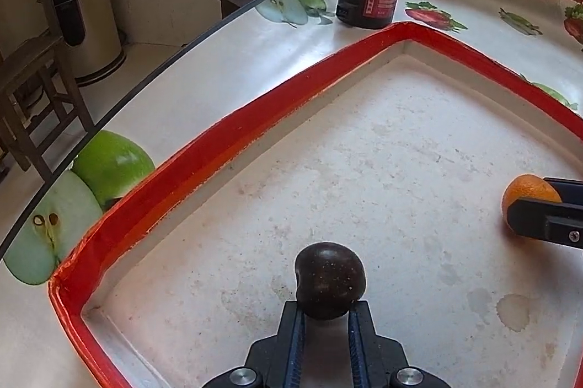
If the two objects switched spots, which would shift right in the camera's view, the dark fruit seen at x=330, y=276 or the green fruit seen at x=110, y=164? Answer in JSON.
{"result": "the green fruit"}

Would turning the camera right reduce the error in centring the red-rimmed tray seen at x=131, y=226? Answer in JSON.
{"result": "no"}

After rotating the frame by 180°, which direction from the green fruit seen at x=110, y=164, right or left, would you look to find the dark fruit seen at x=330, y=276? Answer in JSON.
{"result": "left"}

